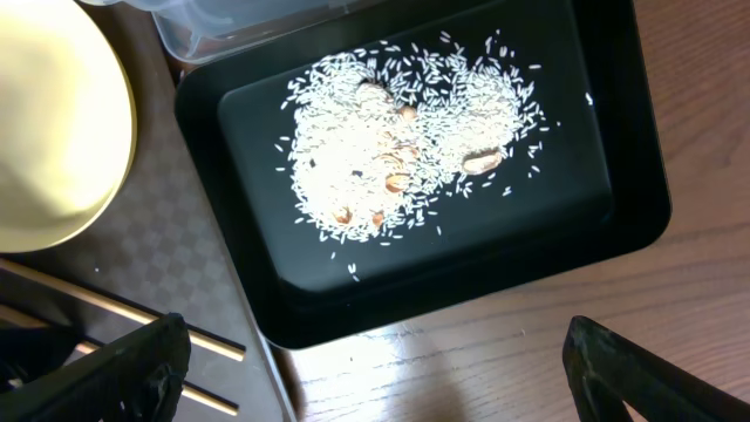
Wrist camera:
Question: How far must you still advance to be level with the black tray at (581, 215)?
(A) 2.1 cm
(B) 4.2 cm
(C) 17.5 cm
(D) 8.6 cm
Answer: (C)

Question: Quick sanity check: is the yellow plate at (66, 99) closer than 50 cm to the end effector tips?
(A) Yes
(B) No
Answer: (A)

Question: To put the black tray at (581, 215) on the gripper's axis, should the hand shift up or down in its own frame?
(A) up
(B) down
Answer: (B)

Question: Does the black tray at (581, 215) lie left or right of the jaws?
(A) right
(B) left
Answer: (A)

